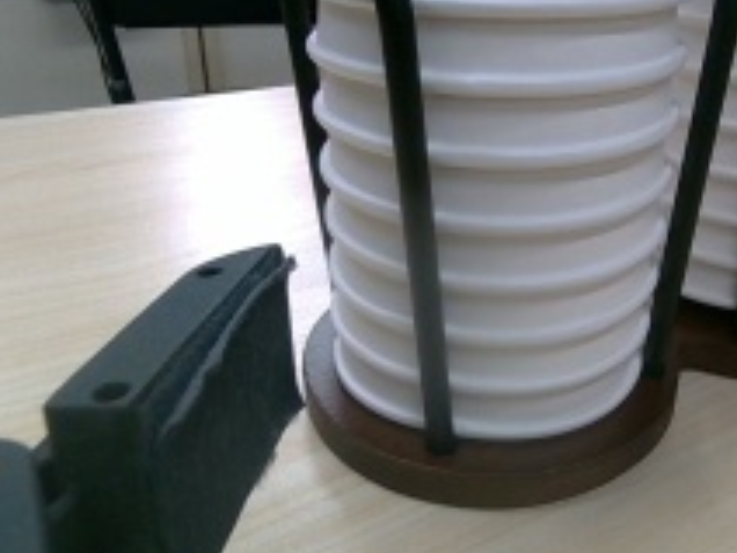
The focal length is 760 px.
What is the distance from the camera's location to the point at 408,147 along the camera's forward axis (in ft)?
0.479

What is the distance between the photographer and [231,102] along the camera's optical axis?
0.498 m

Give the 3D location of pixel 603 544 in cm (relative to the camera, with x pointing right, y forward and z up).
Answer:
(5.3, 16.6, -6.1)

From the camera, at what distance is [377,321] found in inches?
7.13

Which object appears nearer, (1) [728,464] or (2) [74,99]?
(1) [728,464]

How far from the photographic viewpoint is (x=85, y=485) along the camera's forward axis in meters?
0.073

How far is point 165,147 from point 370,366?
270 millimetres

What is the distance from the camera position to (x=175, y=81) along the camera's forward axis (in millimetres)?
1539

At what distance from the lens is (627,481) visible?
0.598ft

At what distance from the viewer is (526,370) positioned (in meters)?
0.172

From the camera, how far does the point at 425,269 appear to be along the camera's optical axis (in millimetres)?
158

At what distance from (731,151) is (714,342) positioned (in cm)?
5.8

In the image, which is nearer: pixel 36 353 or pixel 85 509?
pixel 85 509

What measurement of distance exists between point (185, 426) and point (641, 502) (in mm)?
135

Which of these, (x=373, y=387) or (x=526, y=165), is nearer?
(x=526, y=165)

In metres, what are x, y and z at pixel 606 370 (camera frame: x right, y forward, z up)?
(0.058, 0.179, -0.023)

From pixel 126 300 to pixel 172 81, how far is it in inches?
53.09

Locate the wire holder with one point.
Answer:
(408,154)
